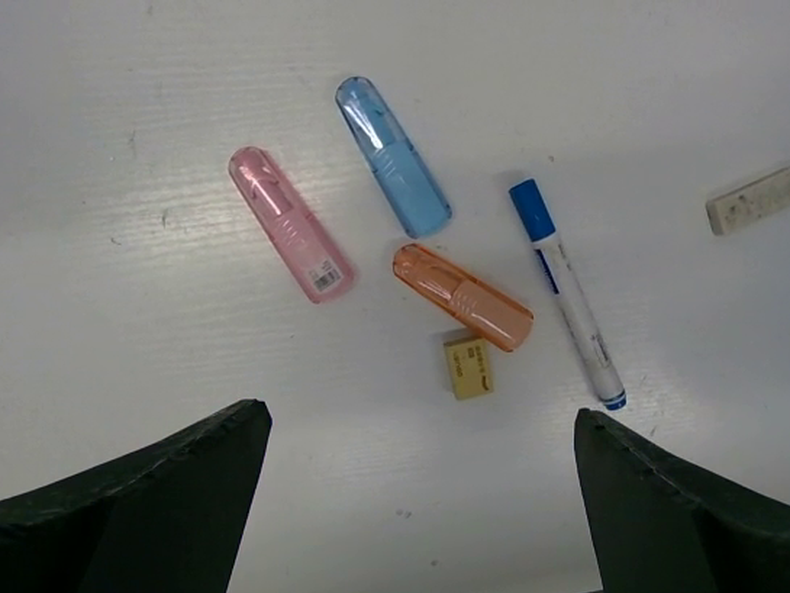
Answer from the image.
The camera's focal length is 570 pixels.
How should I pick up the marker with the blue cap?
Grip it around the middle of its white barrel so the cap stays on.
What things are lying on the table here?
Pink, blue and orange tubes, a marker, a yellow block and a pale greyish block.
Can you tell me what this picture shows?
Two dark gripper fingers reach over a white surface scattered with a marker, a few colourful rounded tubes and a couple of small blocks.
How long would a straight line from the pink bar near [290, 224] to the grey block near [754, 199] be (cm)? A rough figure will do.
26
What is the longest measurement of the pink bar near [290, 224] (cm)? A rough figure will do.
8
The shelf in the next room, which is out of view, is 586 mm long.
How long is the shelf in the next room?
586 mm
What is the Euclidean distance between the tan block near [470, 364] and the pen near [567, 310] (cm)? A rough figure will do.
6
